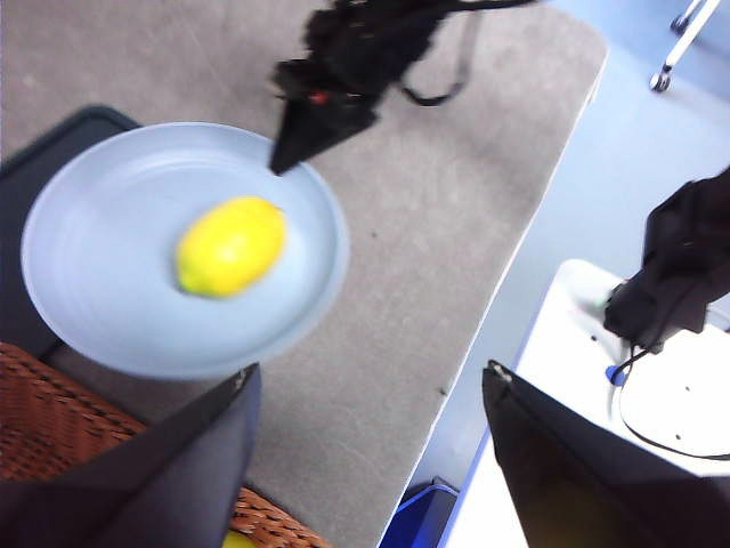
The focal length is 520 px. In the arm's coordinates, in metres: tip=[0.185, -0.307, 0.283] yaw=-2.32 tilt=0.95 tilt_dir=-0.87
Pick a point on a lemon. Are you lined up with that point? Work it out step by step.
Lemon: at (230, 244)
Spot straight below the gripper: (313, 531)
Gap right in the picture ≈ -0.073 m
Gap up in the picture ≈ 0.170 m
Picture right, in the arm's axes = (cos(yaw), sin(yaw)) = (cos(-2.32), sin(-2.32)) = (-0.681, -0.732)
Picture up, in the arm's axes = (-sin(yaw), cos(yaw)) = (0.732, -0.681)
Move = gap right * picture right + gap up * picture up = -0.073 * (-0.681, -0.732) + 0.170 * (0.732, -0.681) = (0.174, -0.062) m
Goal = tip + move = (0.185, -0.307) + (0.174, -0.062) = (0.359, -0.369) m
Distance to move = sqrt(0.174^2 + (-0.062)^2) = 0.185 m
Lined up (within 0.02 m)? 0.185 >= 0.02, so no
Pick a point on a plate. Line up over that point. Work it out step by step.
Plate: at (104, 263)
Spot straight below the gripper: (313, 531)
Gap right in the picture ≈ -0.163 m
Gap up in the picture ≈ 0.164 m
Picture right, in the arm's axes = (cos(yaw), sin(yaw)) = (cos(-2.32), sin(-2.32)) = (-0.681, -0.732)
Picture up, in the arm's axes = (-sin(yaw), cos(yaw)) = (0.732, -0.681)
Move = gap right * picture right + gap up * picture up = -0.163 * (-0.681, -0.732) + 0.164 * (0.732, -0.681) = (0.231, 0.008) m
Goal = tip + move = (0.185, -0.307) + (0.231, 0.008) = (0.416, -0.299) m
Distance to move = sqrt(0.231^2 + 0.008^2) = 0.231 m
Lined up before the move (within 0.02 m)? 0.231 >= 0.02, so no
